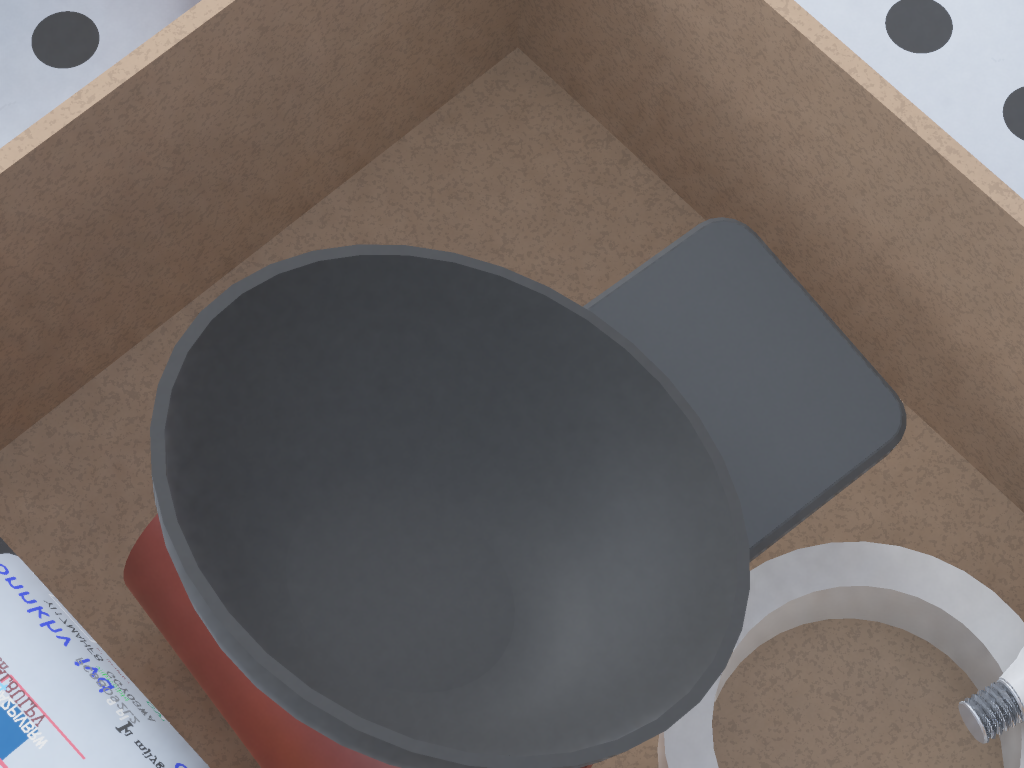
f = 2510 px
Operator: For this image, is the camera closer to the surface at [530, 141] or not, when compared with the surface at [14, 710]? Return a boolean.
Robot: false
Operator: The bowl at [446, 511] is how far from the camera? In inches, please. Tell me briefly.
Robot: It's about 22.6 in away.
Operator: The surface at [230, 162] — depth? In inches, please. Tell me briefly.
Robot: Looks like 25.6 in.
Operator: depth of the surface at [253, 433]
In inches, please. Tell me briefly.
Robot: It's 21.9 in away.
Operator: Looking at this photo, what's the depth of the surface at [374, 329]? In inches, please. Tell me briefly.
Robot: About 22.5 in.
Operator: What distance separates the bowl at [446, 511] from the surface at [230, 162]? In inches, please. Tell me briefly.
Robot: My estimate is 5.1 in.
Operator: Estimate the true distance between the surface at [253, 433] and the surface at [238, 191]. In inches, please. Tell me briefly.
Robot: Close to 5.0 in.
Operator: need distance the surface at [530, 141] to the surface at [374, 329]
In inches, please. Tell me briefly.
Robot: About 6.2 in apart.
